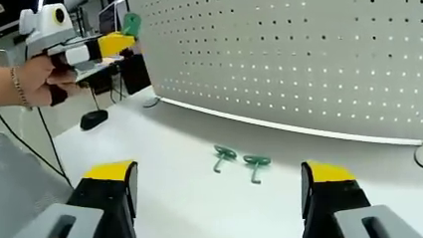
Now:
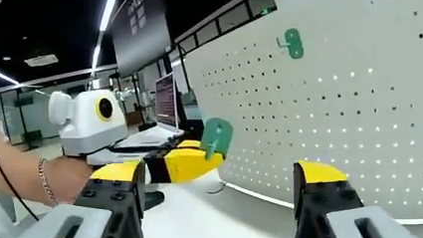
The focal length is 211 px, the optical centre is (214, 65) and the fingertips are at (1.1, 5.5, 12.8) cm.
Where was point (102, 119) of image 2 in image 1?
[57, 23]
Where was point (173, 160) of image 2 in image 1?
[103, 40]
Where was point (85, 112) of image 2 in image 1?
[45, 18]
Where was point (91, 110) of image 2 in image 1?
[49, 16]
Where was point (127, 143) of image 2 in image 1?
[75, 40]
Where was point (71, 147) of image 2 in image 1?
[36, 47]
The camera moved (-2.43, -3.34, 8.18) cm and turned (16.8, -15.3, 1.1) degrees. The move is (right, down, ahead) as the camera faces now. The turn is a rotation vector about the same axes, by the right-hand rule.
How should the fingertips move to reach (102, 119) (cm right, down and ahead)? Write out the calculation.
In image 1: (57, 23)
Lens distortion: too large to triangulate
Estimated depth ~ 19.7 cm
Right of the camera ~ -12.0 cm
Down from the camera ~ 5.7 cm
Offset = (right, down, depth) - fingertips = (-12.0, 5.7, 19.7) - (1.1, 5.5, 12.8) = (-13.1, 0.2, 6.9) cm
If I closed now, would that point be between the fingertips? no
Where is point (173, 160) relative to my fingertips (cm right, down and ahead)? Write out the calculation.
In image 1: (103, 40)
Lens distortion: too large to triangulate
Estimated depth ~ 16.1 cm
Right of the camera ~ -3.4 cm
Down from the camera ~ 8.0 cm
Offset = (right, down, depth) - fingertips = (-3.4, 8.0, 16.1) - (1.1, 5.5, 12.8) = (-4.5, 2.5, 3.3) cm
If I closed now, would that point be between the fingertips? no
